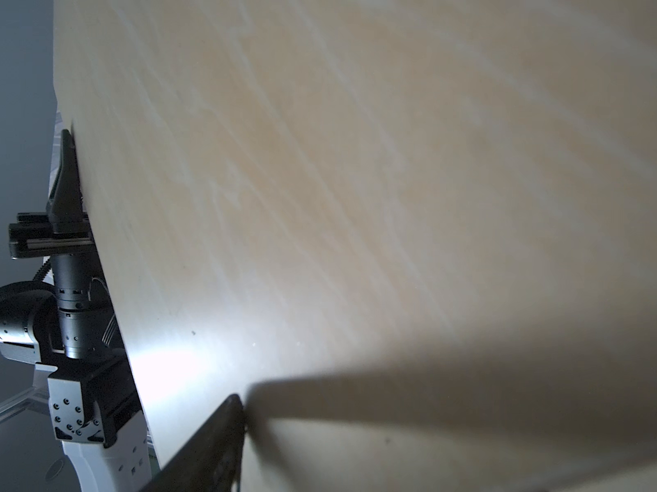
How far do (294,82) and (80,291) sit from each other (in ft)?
1.05

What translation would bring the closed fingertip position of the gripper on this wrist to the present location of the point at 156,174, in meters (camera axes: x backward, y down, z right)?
(-0.030, -0.081, -0.080)

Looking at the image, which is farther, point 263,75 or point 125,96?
point 125,96

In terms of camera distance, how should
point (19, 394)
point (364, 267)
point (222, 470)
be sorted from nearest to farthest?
point (364, 267)
point (222, 470)
point (19, 394)

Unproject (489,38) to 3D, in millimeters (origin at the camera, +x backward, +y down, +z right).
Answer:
(-40, -29, 24)

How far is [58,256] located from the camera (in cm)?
26.0

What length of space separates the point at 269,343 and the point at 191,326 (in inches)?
2.03

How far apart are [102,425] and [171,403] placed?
0.742 ft

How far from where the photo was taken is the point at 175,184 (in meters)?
0.11

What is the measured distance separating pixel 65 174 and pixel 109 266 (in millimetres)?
111

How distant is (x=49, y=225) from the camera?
0.826 feet

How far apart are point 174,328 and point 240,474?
0.210 ft

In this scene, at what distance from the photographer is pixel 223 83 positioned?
82 mm

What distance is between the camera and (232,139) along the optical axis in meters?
0.08

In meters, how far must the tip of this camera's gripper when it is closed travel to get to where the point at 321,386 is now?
0.03

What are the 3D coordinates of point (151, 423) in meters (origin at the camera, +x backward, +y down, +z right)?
(-0.158, 0.093, -0.098)

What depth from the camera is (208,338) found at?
107 millimetres

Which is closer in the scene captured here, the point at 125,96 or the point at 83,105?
the point at 125,96

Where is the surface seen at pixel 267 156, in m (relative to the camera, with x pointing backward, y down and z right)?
(-0.069, -0.020, -0.015)

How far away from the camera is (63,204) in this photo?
0.24m

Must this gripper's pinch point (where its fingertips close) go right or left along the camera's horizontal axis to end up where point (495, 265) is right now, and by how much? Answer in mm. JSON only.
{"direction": "right", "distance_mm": 22}

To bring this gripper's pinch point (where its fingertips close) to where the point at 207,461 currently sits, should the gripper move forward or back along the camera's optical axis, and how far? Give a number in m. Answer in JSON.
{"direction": "back", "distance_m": 0.027}

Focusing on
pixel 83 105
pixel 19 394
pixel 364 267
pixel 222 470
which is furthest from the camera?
pixel 19 394

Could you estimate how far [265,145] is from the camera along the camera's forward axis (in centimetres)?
7.0

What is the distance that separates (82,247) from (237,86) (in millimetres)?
271

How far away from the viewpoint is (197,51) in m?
0.09

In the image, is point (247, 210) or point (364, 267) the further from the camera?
point (247, 210)
